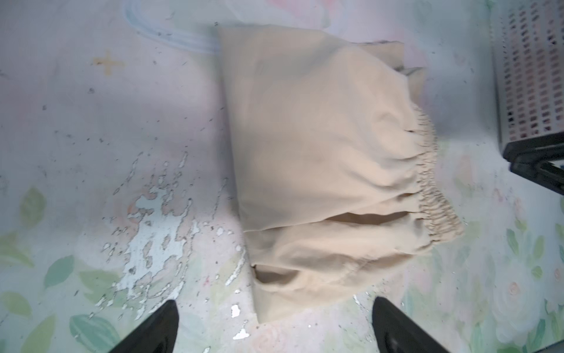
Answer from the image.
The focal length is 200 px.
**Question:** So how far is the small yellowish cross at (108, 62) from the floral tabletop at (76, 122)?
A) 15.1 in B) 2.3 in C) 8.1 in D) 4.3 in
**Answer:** B

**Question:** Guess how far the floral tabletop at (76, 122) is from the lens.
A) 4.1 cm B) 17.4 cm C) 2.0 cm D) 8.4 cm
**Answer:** B

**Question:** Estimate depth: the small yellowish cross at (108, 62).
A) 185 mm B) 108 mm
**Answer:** A

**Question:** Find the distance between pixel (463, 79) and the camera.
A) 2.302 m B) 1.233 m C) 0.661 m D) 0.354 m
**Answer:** D

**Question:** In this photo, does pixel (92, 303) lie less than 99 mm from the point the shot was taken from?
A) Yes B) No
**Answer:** B

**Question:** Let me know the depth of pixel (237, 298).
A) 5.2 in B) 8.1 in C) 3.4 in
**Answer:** B

